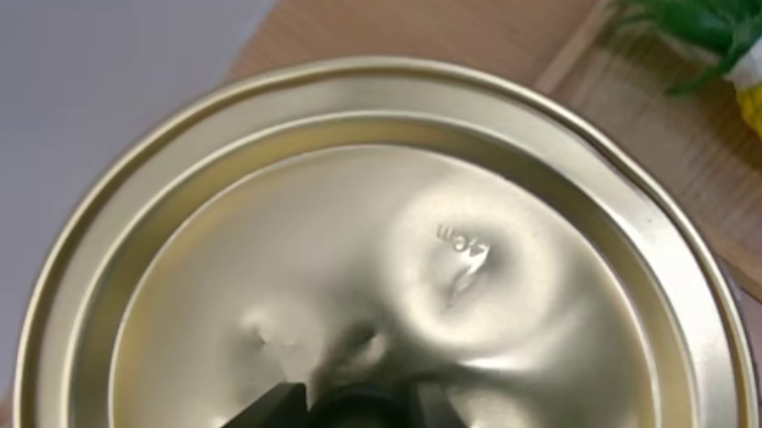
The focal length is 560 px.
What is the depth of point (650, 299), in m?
0.14
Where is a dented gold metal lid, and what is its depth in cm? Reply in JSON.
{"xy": [393, 219], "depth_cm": 14.2}
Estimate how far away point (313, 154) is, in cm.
14.3
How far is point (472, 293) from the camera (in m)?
0.14
